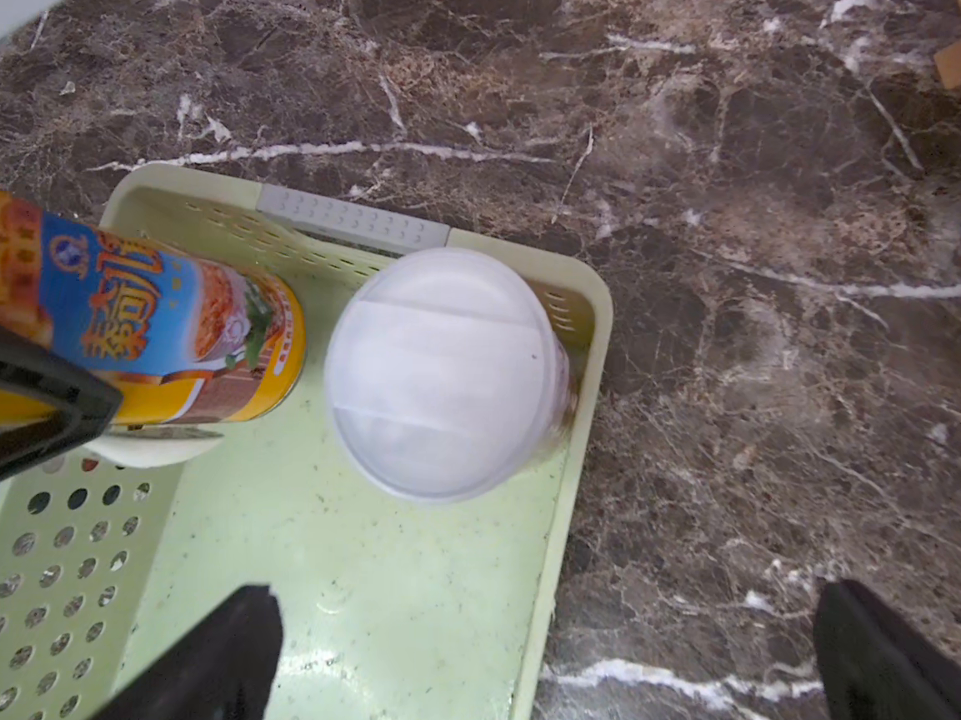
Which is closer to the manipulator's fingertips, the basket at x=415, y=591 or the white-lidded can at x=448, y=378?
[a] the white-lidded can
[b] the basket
a
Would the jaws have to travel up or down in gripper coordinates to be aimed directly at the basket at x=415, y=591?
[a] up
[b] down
b
